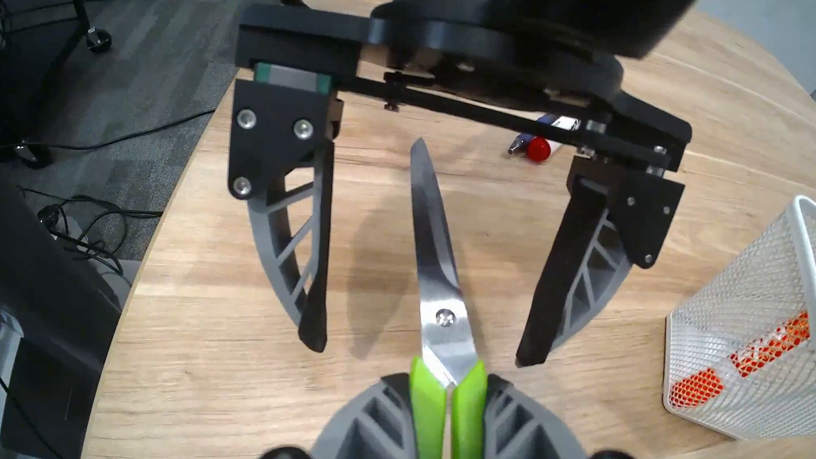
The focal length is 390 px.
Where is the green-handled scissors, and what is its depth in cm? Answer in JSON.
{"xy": [447, 365], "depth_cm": 12.4}
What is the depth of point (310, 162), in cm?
11.0
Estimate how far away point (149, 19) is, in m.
1.33
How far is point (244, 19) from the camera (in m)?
0.09
